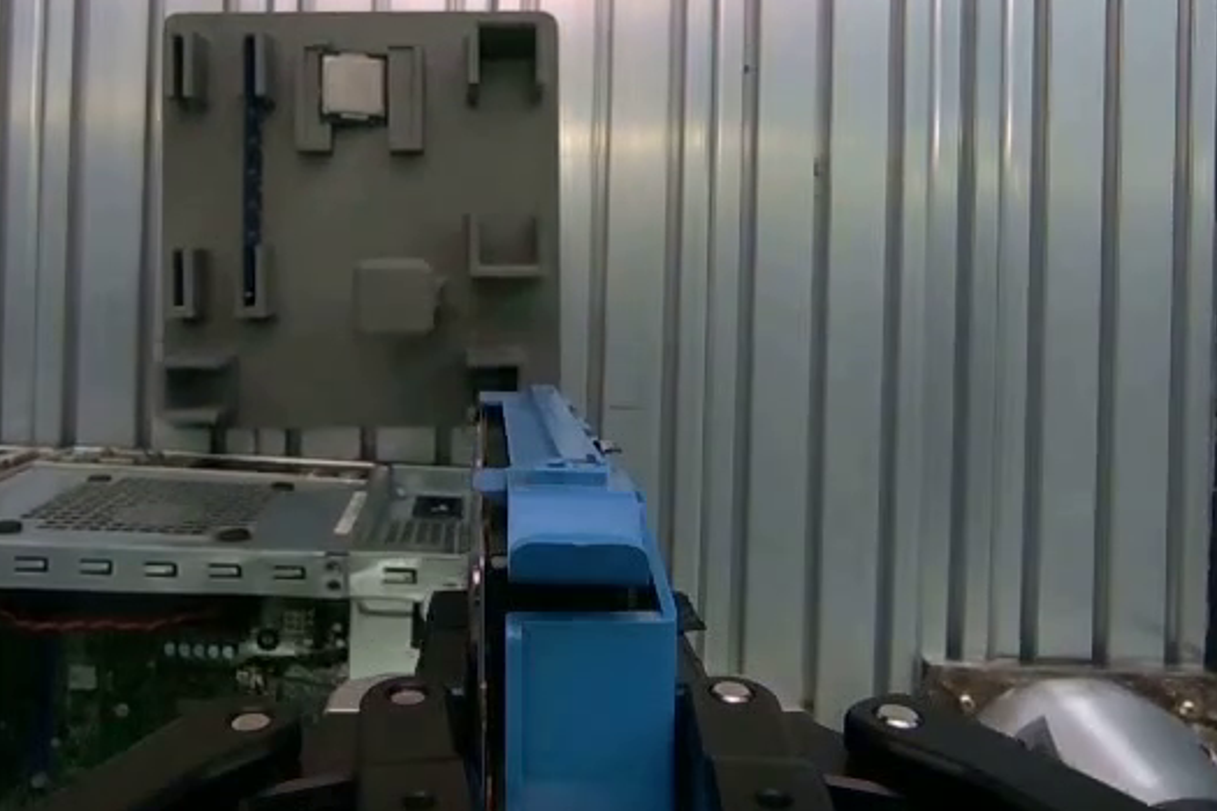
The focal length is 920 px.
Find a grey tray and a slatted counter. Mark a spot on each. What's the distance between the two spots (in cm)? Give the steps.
Grey tray: at (360, 225), depth ≈ 48.2 cm
Slatted counter: at (916, 177), depth ≈ 49.6 cm
Difference across the image ≈ 30.0 cm
Depth difference = 49.6 - 48.2 = 1.4 cm
Straight-line distance = sqrt(difference across the image^2 + depth difference^2) = sqrt(30.0^2 + 1.4^2) = 30.0 cm
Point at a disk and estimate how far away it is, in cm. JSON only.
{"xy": [555, 582], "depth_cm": 12.0}
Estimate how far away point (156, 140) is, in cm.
48.9
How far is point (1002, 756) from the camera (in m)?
0.102
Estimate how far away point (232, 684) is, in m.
0.466
